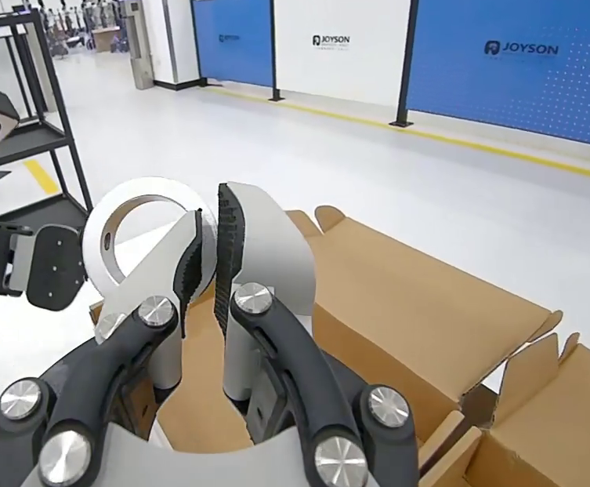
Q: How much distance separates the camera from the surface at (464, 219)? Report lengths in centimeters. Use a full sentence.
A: The distance between the lens and the surface at (464, 219) is 198.9cm.
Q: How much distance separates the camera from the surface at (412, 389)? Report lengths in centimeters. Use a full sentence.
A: The distance between the lens and the surface at (412, 389) is 39.2cm.
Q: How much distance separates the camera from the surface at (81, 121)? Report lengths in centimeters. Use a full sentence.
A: The distance between the lens and the surface at (81, 121) is 336.6cm.
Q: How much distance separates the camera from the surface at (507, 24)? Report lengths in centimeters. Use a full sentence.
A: The distance between the lens and the surface at (507, 24) is 238.1cm.
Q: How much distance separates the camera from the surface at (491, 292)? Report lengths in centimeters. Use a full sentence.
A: The distance between the lens and the surface at (491, 292) is 56.2cm.
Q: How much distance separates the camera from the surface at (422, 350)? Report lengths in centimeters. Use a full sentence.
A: The distance between the lens and the surface at (422, 350) is 42.0cm.
